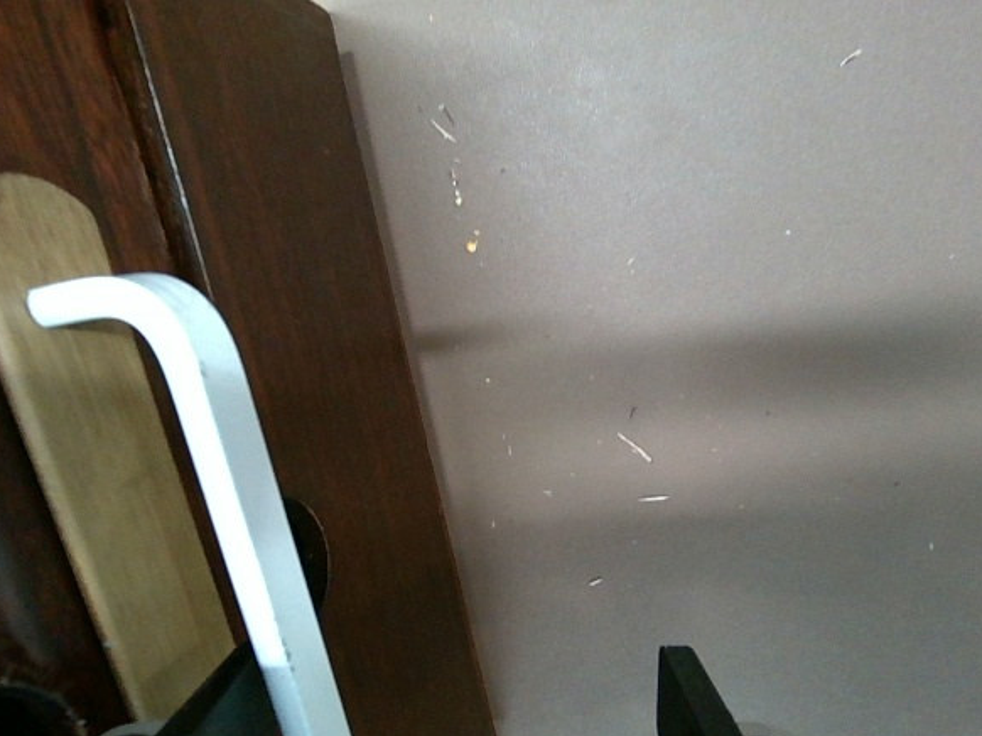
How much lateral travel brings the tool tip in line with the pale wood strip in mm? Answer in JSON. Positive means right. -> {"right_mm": -72}
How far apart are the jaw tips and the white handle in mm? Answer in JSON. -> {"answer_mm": 77}
